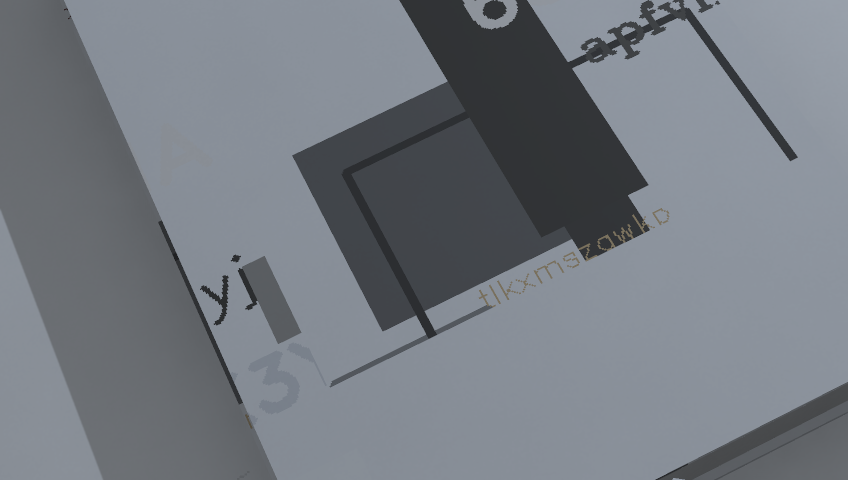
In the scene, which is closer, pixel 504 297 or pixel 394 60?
pixel 504 297

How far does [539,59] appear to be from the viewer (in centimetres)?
34.4

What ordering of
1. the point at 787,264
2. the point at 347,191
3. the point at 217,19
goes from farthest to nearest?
the point at 217,19 > the point at 347,191 > the point at 787,264

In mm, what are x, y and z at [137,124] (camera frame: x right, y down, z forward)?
(-64, -26, 351)

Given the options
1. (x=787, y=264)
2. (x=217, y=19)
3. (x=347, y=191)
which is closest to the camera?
(x=787, y=264)

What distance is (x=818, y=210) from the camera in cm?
31.6

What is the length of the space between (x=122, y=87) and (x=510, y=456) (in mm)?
128

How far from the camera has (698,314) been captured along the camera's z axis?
30.9 cm

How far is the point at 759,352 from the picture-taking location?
11.92 inches

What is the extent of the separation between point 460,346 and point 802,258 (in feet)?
0.231

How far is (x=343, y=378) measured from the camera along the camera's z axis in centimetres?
31.3

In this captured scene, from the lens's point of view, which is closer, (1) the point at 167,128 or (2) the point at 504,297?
(2) the point at 504,297

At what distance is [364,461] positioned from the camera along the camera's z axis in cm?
30.4

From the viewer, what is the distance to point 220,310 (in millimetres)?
325

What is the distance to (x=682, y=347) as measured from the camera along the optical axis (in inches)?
12.04

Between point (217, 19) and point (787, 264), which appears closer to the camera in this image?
point (787, 264)

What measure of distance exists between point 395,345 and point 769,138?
0.293ft

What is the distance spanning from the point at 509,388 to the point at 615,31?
8.8 centimetres

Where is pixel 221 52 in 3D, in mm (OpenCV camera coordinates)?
(-46, -43, 357)

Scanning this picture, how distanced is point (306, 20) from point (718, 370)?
126 mm

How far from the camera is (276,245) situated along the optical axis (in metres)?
0.330

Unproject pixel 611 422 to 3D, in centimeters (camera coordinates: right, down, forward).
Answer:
(3.6, 3.5, 30.0)

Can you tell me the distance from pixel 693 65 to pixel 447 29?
5.6 cm
